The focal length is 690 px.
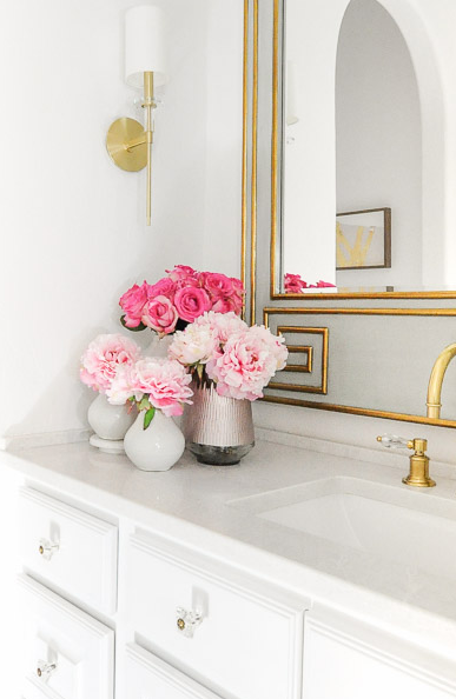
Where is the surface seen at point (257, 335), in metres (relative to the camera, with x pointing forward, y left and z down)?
(1.28, -0.05, -0.03)

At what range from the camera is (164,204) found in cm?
162

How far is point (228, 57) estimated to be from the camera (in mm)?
1670

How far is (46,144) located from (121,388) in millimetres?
548

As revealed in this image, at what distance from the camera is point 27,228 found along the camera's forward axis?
1.36 meters

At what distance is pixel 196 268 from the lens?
174 cm

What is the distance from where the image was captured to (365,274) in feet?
4.57

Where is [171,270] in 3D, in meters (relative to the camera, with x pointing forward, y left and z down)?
(1.65, 0.14, -0.19)

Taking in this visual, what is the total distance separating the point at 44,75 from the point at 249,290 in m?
0.65

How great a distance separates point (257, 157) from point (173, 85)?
273 mm

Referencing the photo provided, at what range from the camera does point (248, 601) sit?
87 centimetres

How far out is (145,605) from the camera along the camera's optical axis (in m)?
1.03

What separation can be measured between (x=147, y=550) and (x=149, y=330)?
0.66m

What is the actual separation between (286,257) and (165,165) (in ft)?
1.21

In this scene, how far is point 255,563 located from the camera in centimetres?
85

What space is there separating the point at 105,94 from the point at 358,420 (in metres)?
0.88

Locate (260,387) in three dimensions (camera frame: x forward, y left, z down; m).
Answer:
(1.26, -0.06, 0.07)

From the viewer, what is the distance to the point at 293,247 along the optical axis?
1.54m
